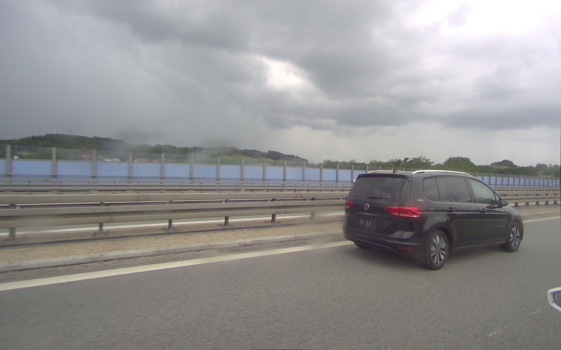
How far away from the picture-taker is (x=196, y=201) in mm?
6628

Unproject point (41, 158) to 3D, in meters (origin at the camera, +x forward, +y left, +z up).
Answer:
(16.87, 14.12, 1.05)

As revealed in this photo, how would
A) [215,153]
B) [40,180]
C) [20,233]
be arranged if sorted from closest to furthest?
[20,233]
[40,180]
[215,153]

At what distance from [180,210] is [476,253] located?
6248mm

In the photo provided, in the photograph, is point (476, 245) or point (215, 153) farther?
point (215, 153)

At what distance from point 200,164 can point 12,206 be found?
16806 mm

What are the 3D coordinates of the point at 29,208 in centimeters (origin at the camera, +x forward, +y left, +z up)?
(500, 440, -53)

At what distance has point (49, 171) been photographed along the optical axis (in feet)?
55.5

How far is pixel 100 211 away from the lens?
18.2ft

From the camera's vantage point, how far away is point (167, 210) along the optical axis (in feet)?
20.4

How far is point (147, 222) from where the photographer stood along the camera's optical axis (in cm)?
758

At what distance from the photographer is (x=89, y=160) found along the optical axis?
1801cm

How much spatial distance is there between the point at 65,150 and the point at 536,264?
2166 centimetres

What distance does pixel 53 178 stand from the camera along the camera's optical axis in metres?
16.3

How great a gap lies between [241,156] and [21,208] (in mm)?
18308

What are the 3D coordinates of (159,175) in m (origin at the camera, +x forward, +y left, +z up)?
(20.12, 8.61, 0.12)

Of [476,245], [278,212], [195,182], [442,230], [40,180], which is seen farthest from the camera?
[195,182]

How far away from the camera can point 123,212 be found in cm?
575

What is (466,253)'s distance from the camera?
5836mm

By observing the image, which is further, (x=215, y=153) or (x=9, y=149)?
(x=215, y=153)

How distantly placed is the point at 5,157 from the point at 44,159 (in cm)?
166

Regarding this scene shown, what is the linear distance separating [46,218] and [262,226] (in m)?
4.28

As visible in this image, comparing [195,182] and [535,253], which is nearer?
[535,253]
